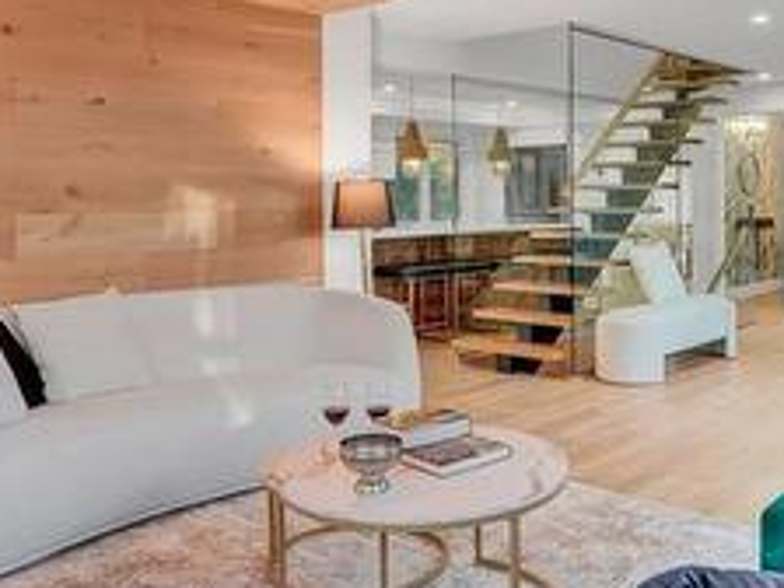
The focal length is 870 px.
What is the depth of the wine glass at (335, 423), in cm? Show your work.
Edge pixels: (339, 383), (336, 455)
True size ≈ 32.4 cm
Apparent size = √((339 − 336)² + (455 − 383)²) = 72 px
Distance from the camera = focal length × true size / apparent size = 870 × 32.4 / 72 = 391.5 cm
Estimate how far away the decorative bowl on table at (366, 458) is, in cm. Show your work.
Edge pixels: (370, 429), (370, 494)
True size ≈ 18.5 cm
Apparent size = 494 − 429 = 65 px
Distance from the camera = focal length × true size / apparent size = 870 × 18.5 / 65 = 247.6 cm
